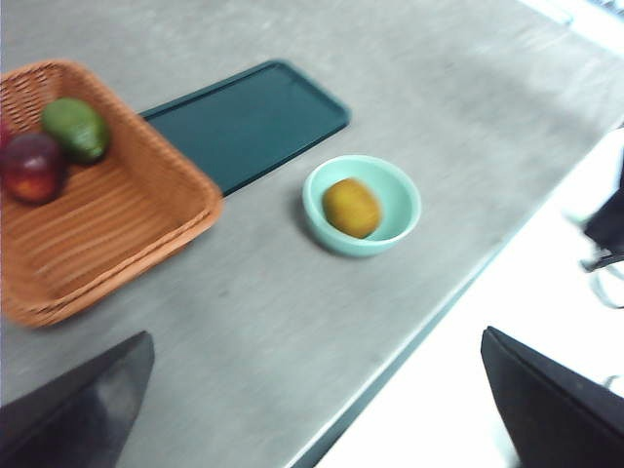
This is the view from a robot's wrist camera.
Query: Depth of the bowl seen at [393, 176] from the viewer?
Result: 0.495 m
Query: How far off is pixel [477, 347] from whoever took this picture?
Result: 0.439 m
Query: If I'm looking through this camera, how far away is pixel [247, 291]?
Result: 0.435 m
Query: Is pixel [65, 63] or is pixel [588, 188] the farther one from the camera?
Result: pixel [588, 188]
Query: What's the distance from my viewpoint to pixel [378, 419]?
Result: 0.385 m
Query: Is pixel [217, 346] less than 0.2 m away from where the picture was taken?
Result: no
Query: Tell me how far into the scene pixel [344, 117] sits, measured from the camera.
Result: 0.607 m
